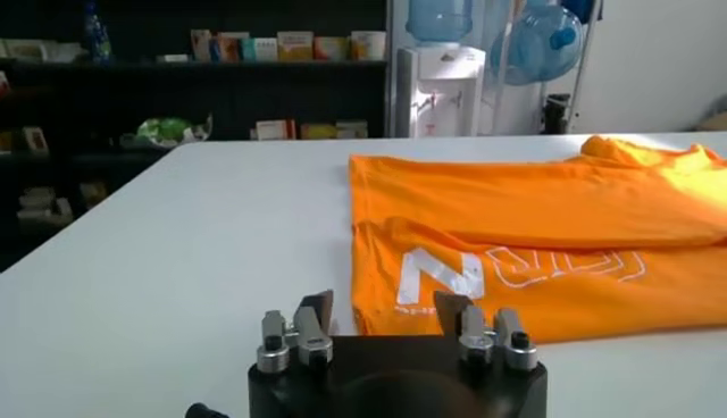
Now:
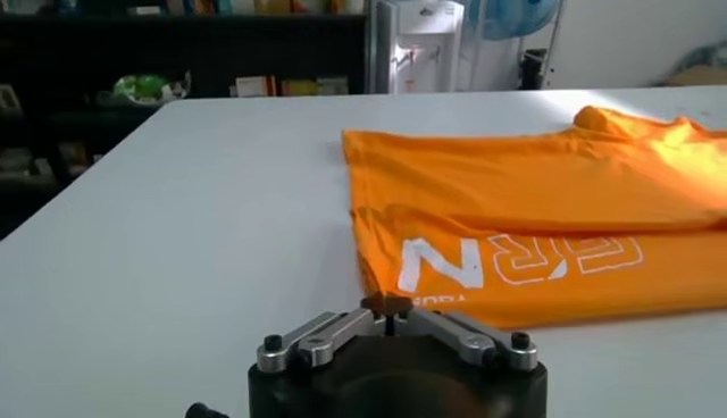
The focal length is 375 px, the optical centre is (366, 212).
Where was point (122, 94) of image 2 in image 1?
[144, 137]
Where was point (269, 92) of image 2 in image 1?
[289, 135]
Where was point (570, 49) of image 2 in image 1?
[594, 94]
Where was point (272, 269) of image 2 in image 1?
hidden
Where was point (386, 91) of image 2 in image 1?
[406, 135]
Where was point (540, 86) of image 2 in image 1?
[564, 131]
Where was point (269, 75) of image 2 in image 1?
[289, 119]
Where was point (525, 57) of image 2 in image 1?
[547, 102]
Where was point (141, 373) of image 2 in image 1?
out of view
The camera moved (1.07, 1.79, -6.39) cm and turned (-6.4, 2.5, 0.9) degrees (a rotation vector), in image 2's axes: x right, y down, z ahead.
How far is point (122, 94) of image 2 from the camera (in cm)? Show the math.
In image 1: (144, 137)
Lens distortion: small
With the camera's turn undone = (144, 137) rotated by (6.4, -2.5, -0.9) degrees = (113, 93)
Parallax in x = 113 − 122 = -9 px, too small to triangulate
Depth by eye ≈ 155.7 cm
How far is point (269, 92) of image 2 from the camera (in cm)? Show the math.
In image 1: (289, 135)
Lens distortion: small
With the camera's turn undone = (289, 135) rotated by (6.4, -2.5, -0.9) degrees = (268, 91)
Parallax in x = 268 − 269 = -1 px, too small to triangulate
Depth by eye ≈ 178.1 cm
